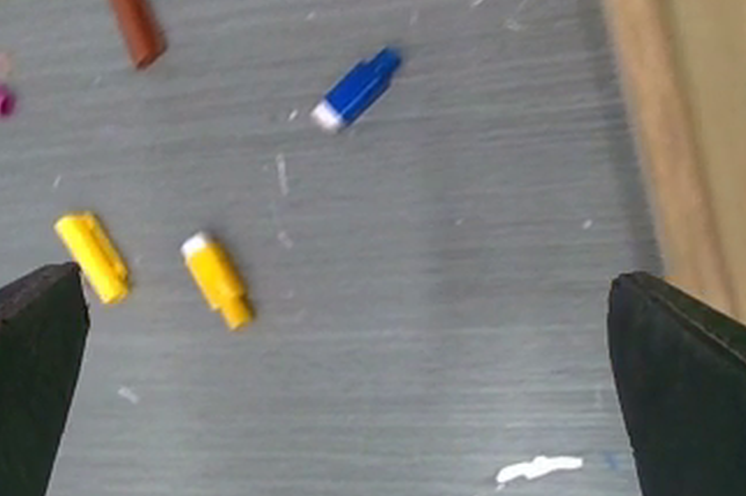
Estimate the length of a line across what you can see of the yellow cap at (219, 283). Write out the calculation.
Actual span: about 4.0 cm
Edge pixels: (194, 238), (242, 325)
Apparent span = sqrt((242 - 194)^2 + (325 - 238)^2) = 99 px
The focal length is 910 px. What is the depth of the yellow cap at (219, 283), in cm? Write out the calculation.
Depth = focal length * actual span / apparent span = 910 * 4.0 / 99 = 36.8 cm
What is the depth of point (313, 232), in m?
0.37
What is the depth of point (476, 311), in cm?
34.8
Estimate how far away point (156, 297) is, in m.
0.38
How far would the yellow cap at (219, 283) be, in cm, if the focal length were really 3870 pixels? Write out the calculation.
Depth = focal length * actual span / apparent span = 3870 * 4.0 / 99 = 156.4 cm
